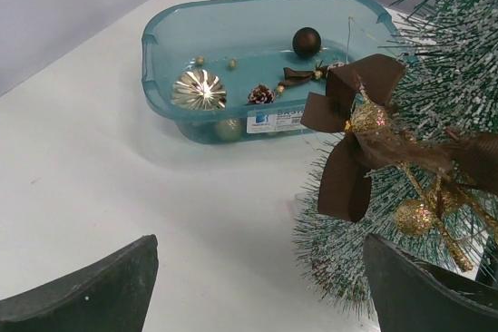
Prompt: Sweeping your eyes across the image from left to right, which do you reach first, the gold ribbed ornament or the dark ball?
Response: the gold ribbed ornament

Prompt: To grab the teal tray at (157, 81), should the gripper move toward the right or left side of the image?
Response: left

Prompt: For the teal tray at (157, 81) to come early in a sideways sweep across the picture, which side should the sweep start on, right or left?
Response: left

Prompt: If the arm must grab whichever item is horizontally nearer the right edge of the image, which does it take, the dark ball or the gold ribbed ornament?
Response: the dark ball

